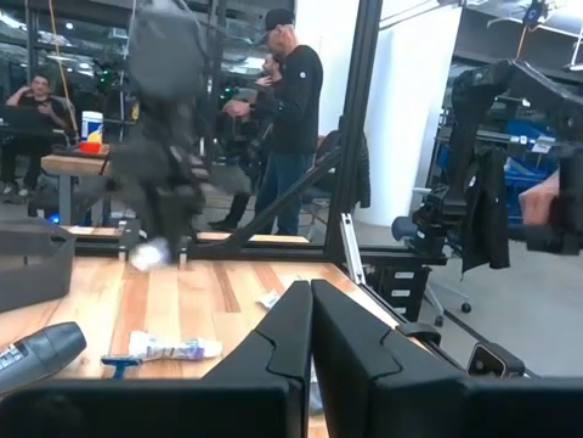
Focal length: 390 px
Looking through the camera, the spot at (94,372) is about 39 cm away.
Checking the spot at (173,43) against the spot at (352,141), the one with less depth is the spot at (173,43).
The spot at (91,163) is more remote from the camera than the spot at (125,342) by 138 cm.
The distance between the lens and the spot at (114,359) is 39 cm.
